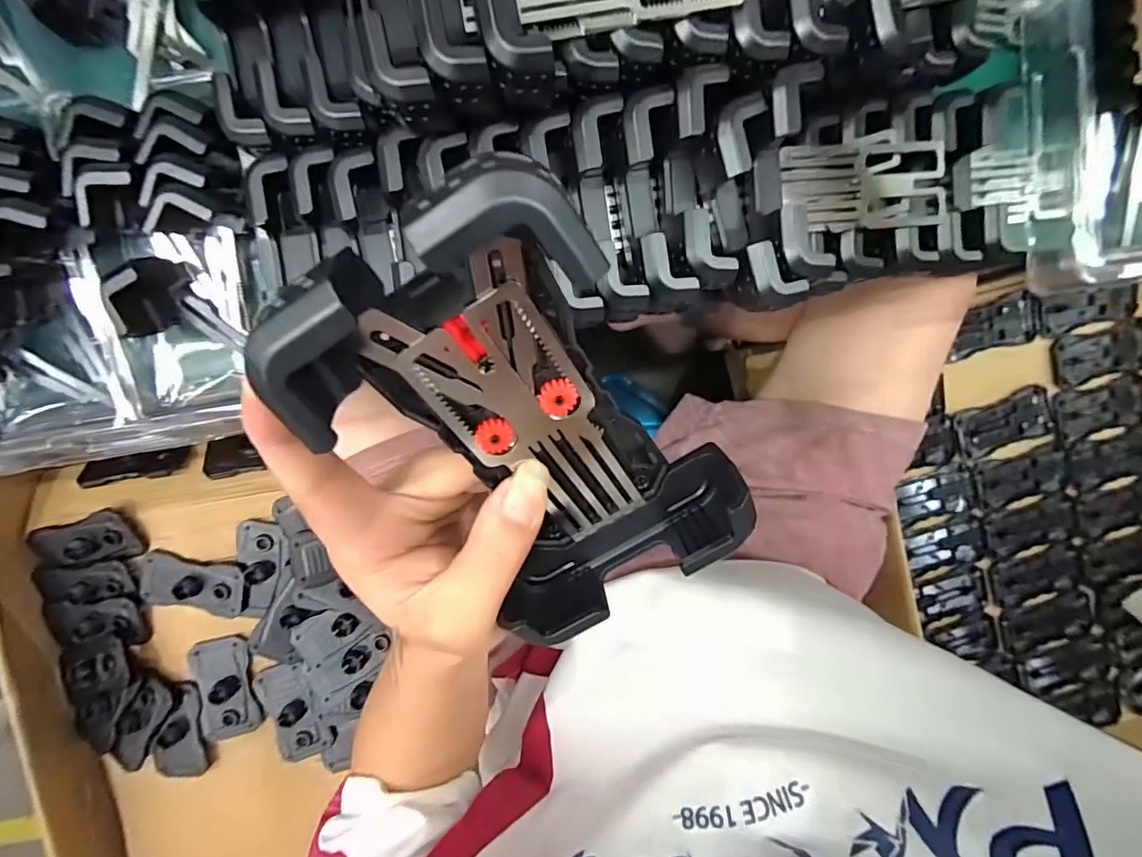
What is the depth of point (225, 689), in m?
0.56
